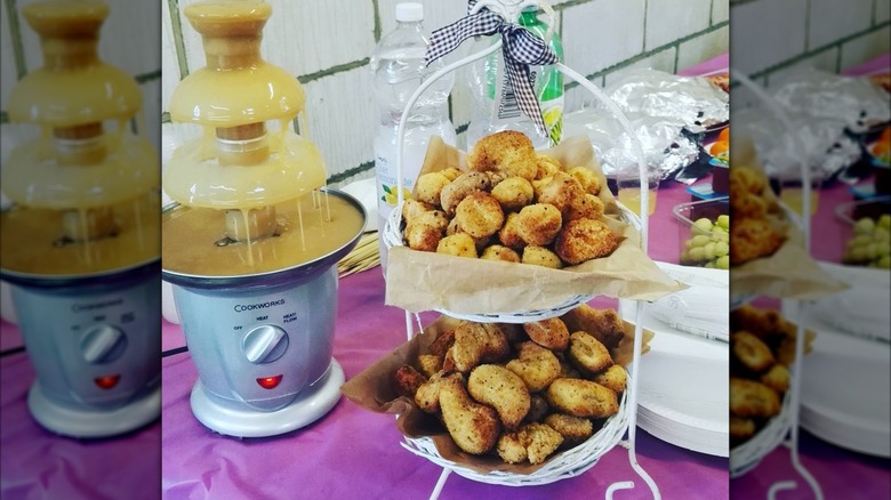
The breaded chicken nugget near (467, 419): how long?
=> approx. 2.6 in
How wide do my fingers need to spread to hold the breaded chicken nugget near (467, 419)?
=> approx. 1.5 in
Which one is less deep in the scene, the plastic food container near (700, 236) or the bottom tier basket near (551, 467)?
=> the bottom tier basket
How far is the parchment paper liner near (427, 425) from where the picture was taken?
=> approx. 41.5 in
